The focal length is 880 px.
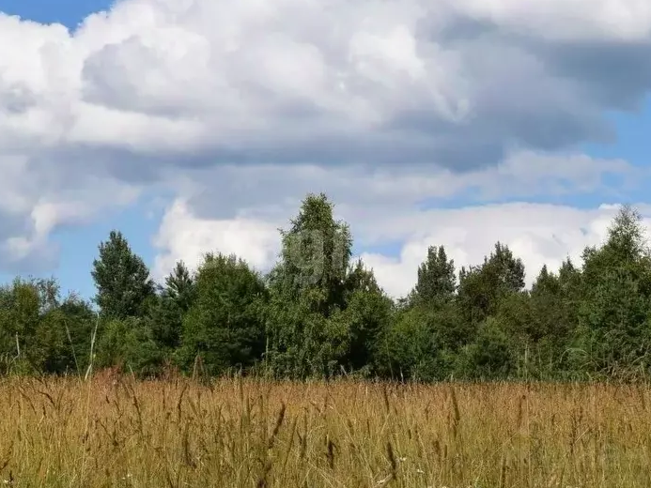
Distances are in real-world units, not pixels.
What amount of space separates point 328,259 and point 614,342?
1700cm

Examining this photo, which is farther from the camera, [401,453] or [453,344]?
[453,344]

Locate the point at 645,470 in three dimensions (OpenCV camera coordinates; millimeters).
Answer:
(1862, 1323, 5245)

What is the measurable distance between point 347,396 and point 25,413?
305 cm

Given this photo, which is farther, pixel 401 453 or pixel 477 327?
pixel 477 327

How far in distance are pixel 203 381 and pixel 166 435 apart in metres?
1.84

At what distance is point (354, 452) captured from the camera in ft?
16.7

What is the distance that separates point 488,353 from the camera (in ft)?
171

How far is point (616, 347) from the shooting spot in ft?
127

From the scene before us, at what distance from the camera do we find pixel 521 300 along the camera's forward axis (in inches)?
3084

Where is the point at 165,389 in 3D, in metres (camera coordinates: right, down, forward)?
(-1.13, 1.03, 6.14)

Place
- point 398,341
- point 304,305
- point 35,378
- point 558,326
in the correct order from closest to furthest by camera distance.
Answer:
point 35,378 → point 304,305 → point 398,341 → point 558,326

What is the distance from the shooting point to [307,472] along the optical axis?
3934 mm

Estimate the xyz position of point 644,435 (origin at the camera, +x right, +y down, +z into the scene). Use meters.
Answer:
(2.23, 1.35, 6.30)

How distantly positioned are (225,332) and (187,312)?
33.5 ft

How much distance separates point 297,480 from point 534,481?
1184 mm

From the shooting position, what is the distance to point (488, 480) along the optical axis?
4831mm

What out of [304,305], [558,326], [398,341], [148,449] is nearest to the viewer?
[148,449]

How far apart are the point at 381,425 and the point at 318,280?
1736 inches

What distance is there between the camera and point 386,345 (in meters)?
52.5

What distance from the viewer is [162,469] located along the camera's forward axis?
448 centimetres

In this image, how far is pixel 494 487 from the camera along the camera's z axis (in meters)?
4.65

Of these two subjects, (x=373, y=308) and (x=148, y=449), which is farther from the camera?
(x=373, y=308)
